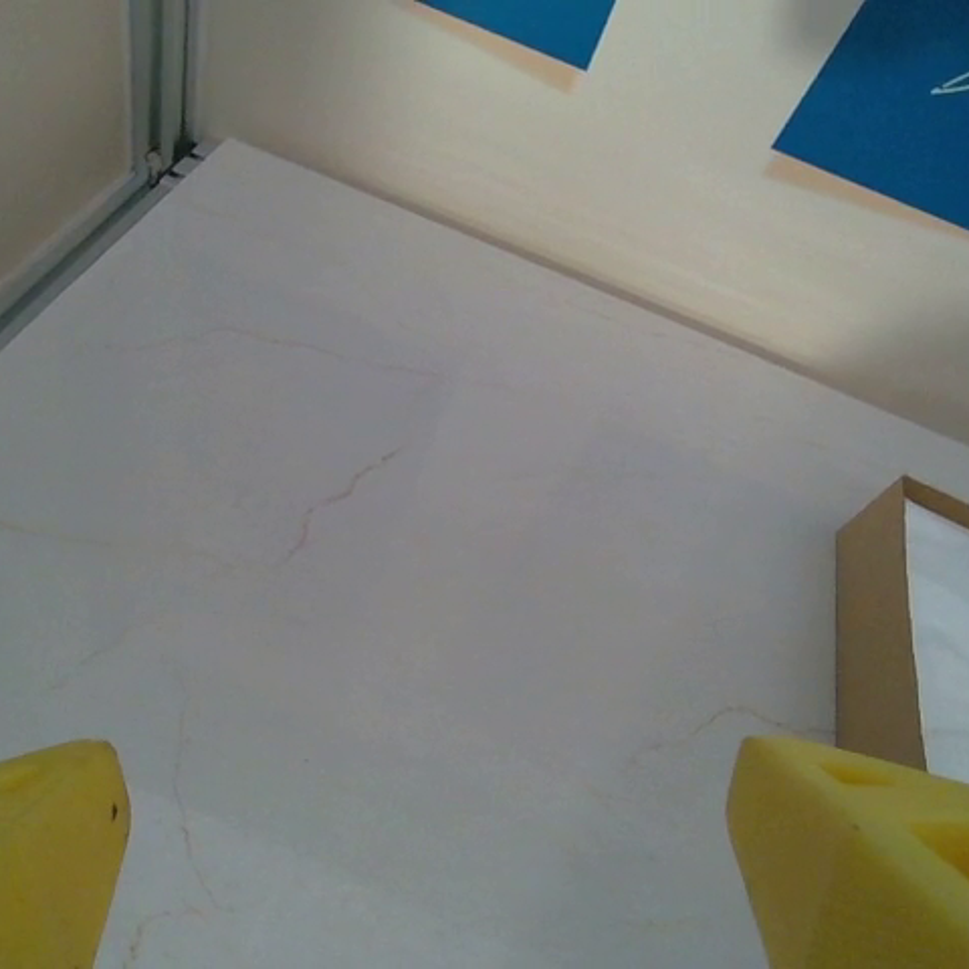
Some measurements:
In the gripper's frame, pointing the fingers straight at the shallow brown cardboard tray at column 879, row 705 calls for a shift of 21.3 cm right and 18.0 cm down.
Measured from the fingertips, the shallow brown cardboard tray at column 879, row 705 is 35.4 cm away.
